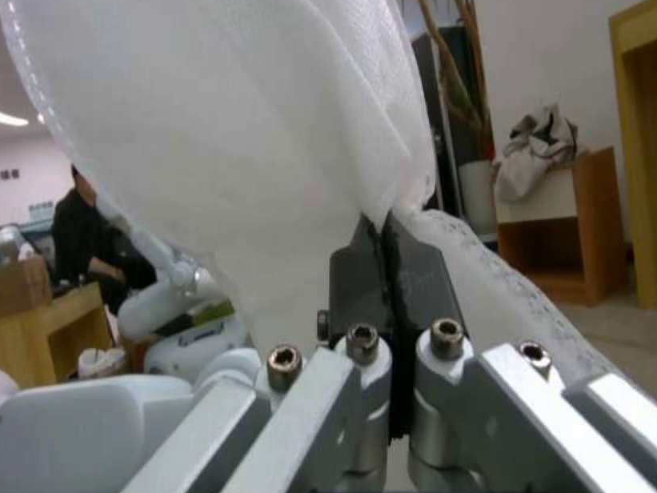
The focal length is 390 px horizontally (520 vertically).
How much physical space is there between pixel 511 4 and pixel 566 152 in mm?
923

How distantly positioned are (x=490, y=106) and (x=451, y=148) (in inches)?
32.68

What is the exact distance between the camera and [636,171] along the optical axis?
53.83 inches

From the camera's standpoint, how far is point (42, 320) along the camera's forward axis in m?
1.607

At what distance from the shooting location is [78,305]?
74.44 inches

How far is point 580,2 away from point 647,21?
0.611 m

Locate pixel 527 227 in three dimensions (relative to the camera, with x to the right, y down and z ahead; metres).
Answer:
(0.962, -0.068, 1.846)

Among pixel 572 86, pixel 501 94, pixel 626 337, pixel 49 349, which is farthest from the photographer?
pixel 501 94

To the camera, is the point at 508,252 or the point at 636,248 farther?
the point at 508,252

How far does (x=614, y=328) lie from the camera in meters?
1.292

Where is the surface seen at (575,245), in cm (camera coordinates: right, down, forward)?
(111.2, -0.4, 171.0)

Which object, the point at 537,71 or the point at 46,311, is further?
the point at 537,71

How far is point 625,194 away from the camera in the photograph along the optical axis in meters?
1.714

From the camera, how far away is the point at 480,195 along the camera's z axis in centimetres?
290.4

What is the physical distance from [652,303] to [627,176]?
357 mm

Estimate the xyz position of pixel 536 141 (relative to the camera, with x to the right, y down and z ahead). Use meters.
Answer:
(0.869, -0.330, 1.592)

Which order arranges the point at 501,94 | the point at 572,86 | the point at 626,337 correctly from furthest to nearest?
1. the point at 501,94
2. the point at 572,86
3. the point at 626,337

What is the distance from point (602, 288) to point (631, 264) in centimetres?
34.0

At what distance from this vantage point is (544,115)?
5.254 feet

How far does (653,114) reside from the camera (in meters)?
1.436

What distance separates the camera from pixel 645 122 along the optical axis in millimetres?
1398

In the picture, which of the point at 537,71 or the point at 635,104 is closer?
the point at 635,104

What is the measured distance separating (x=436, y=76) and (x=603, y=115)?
5.203ft
